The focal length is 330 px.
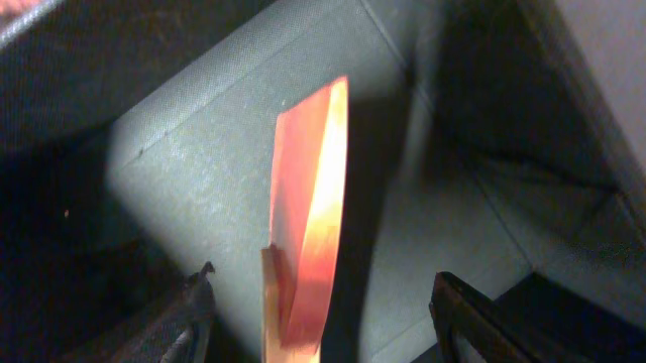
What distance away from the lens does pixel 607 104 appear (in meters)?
0.095

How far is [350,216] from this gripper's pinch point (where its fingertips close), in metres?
0.075

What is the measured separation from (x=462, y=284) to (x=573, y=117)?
0.071m

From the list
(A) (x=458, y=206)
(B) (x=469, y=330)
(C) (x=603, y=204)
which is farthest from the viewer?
(A) (x=458, y=206)

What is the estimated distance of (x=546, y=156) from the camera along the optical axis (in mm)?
130

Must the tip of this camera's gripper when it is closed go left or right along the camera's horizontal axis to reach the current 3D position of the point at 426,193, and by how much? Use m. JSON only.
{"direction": "right", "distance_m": 0.055}

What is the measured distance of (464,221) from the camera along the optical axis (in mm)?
175

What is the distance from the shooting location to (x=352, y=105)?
158 millimetres

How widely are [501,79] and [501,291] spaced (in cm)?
12.4

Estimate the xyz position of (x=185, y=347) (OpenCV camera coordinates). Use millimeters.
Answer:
(-34, 43, 82)

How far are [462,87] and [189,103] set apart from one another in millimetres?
124

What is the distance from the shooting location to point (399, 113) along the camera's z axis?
0.530ft

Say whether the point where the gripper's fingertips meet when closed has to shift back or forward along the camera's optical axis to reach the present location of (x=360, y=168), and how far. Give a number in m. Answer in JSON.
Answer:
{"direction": "forward", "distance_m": 0.069}

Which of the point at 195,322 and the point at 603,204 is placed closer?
the point at 195,322

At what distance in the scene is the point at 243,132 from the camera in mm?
154

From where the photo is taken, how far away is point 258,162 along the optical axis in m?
0.157

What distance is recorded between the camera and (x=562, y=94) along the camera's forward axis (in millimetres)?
105

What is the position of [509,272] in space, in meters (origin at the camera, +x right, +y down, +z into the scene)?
(0.107, 0.052, 0.184)

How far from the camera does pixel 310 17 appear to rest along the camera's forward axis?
0.150 metres

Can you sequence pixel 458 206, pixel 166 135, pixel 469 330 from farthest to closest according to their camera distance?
pixel 458 206, pixel 166 135, pixel 469 330

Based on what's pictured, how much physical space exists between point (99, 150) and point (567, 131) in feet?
0.621

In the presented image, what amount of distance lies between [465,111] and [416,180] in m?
0.041

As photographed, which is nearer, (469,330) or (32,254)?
(469,330)

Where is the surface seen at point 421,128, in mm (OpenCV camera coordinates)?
(51, -26, 164)

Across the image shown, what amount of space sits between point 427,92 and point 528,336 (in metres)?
0.122

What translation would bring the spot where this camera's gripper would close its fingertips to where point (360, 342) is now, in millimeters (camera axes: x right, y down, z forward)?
(23, 54, 84)
